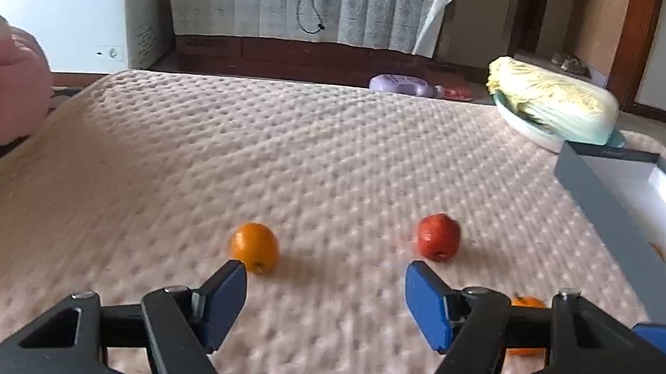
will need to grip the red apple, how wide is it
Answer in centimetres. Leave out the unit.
3.5
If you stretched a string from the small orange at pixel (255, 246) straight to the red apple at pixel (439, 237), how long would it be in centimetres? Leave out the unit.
12.8
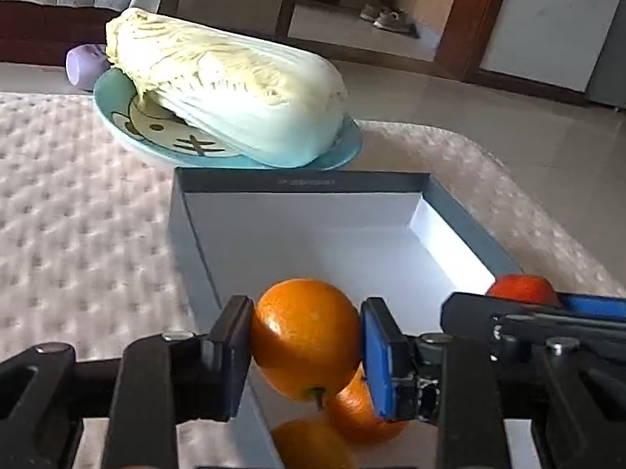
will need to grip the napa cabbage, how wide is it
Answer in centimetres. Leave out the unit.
7.4
